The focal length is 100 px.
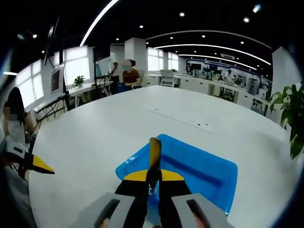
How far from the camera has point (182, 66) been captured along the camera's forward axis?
4930mm

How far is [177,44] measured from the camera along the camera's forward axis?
3534 mm

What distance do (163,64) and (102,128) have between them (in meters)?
5.481

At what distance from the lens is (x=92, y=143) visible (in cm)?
24.9

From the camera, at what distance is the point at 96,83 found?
1.534 meters

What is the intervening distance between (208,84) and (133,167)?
2.340 metres

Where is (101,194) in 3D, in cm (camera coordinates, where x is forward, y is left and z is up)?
(12.9, 9.4, -13.2)

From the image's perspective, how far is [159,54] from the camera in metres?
4.409

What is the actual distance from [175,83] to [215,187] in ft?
8.866

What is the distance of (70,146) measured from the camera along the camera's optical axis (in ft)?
0.744

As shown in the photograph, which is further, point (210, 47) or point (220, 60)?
point (220, 60)

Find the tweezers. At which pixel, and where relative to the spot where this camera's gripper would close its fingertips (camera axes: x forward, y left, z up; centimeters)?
(154,154), offset (-4.2, 0.3, 3.3)

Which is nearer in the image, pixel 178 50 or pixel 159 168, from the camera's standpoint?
pixel 159 168

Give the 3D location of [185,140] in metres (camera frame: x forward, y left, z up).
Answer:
(0.267, -0.088, -0.052)

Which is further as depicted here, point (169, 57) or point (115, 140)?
point (169, 57)

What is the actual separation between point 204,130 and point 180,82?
2.392 meters

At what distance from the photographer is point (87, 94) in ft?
6.428

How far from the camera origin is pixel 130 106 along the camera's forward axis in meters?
0.487

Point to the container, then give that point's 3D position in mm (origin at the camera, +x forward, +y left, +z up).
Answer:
(199, 173), at (163, -92, -103)
